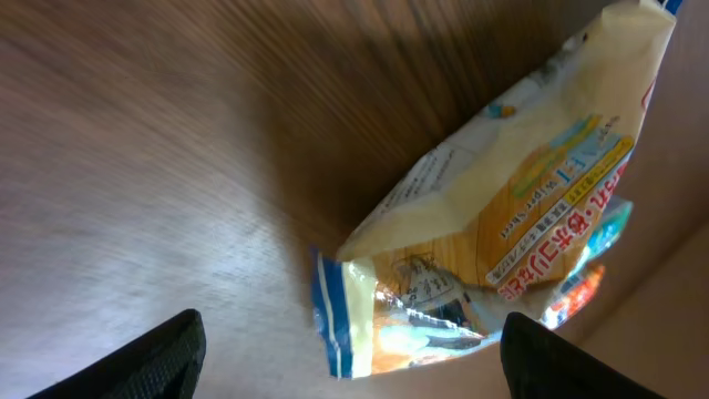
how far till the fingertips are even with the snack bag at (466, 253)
About 0.051 m, forward only.
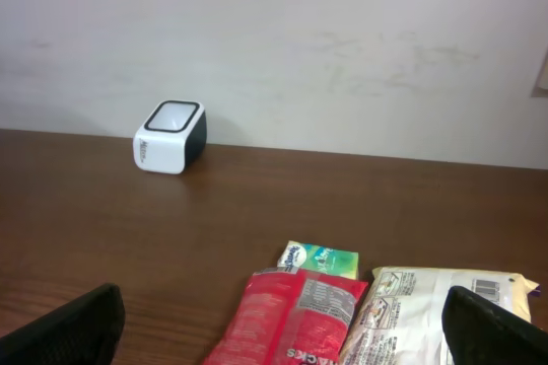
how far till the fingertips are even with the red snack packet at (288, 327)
About 0.101 m, forward only.
